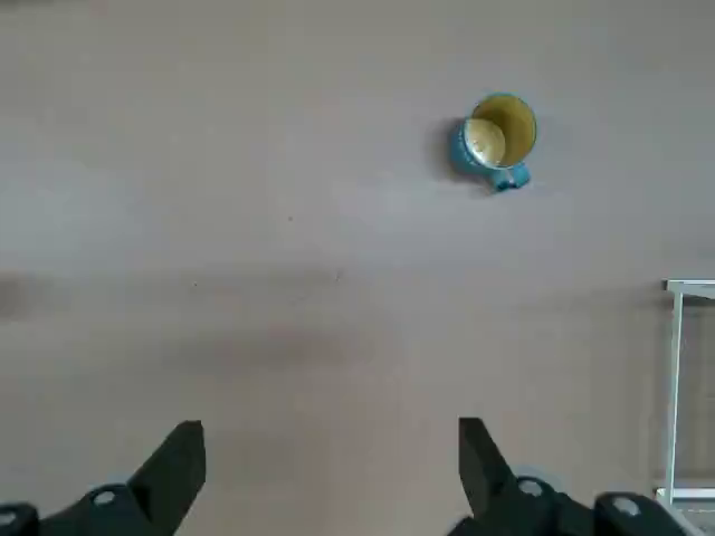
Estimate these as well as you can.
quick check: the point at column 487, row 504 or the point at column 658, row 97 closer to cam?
The point at column 487, row 504 is closest.
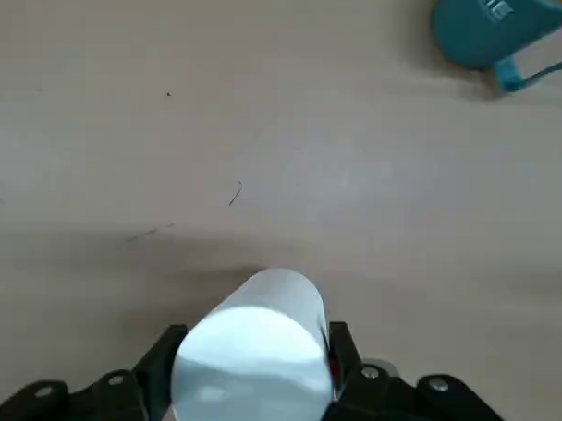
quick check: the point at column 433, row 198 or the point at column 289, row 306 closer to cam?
The point at column 289, row 306 is closest.
